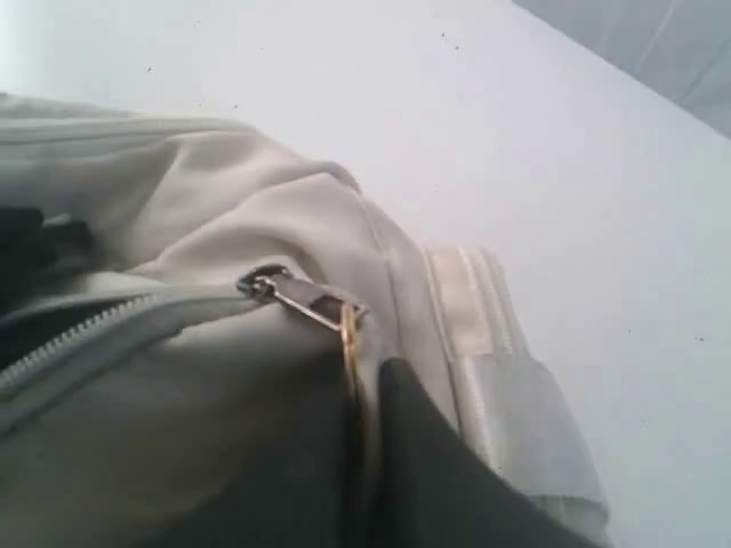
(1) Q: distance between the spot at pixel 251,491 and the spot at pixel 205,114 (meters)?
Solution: about 0.343 meters
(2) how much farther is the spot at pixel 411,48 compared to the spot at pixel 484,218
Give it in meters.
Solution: about 0.076 meters
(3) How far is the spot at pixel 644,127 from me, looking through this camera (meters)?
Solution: about 0.399 meters
